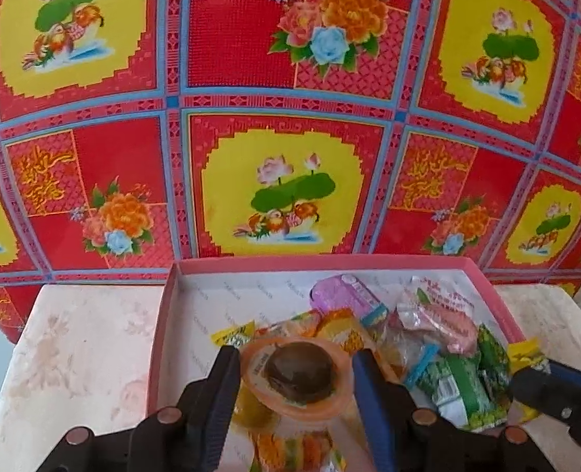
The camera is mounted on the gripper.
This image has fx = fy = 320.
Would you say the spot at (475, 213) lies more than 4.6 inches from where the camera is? yes
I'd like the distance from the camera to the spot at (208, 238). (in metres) 0.242
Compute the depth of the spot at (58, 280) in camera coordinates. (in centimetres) 24.4
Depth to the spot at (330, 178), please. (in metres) 0.223
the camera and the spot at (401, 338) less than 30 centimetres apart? yes
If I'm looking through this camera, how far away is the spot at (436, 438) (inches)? 2.4
